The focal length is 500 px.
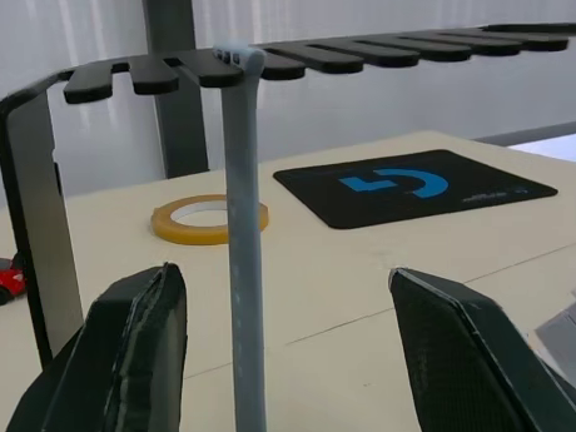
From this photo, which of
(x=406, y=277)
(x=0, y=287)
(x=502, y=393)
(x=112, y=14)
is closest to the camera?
(x=502, y=393)

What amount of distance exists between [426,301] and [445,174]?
0.556 metres

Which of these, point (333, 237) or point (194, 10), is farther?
point (194, 10)

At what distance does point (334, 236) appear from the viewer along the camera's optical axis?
44.7cm

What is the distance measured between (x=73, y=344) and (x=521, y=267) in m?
0.372

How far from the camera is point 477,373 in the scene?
6.6 centimetres

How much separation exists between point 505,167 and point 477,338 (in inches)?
24.58

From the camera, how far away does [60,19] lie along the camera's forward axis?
688mm

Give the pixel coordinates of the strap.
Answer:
(244, 273)

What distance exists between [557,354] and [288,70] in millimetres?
114

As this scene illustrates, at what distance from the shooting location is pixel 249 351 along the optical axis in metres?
0.114

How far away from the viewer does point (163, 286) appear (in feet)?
0.258

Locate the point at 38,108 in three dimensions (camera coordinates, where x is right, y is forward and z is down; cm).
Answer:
(-4.2, 8.0, -1.8)

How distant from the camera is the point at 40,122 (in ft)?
0.268

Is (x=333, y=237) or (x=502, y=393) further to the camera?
(x=333, y=237)

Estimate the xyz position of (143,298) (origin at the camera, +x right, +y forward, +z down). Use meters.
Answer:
(-0.022, 0.072, 0.012)

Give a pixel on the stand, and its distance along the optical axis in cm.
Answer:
(36, 237), 7.4 cm

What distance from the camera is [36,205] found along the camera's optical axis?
0.249 ft

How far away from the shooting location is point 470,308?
7.4 centimetres
